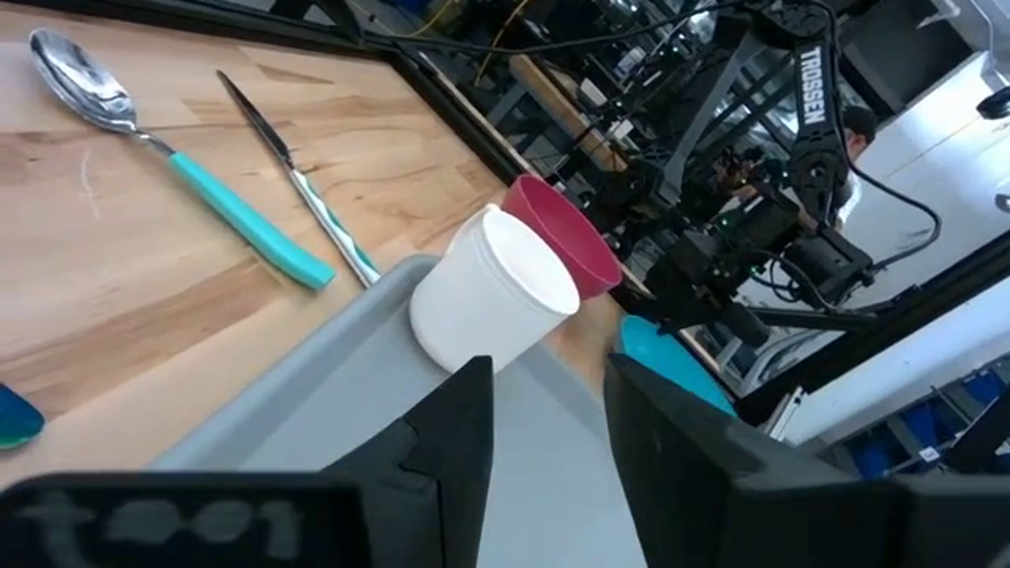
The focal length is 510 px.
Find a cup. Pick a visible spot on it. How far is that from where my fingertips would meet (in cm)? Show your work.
Where the fingertips would meet: at (556, 378), depth ≈ 11.0 cm
Cup: at (493, 292), depth ≈ 30.0 cm
Ahead = object depth - fingertip depth = 30.0 - 11.0 = 19.0 cm
Right of the fingertips ≈ -1.9 cm
Down from the fingertips ≈ -1.7 cm
Distance = sqrt(ahead^2 + right^2 + down^2) = sqrt(19.0^2 + (-1.9)^2 + (-1.7)^2) = 19.2 cm
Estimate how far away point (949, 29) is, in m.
3.209
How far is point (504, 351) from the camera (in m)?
0.327
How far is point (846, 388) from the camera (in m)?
3.567
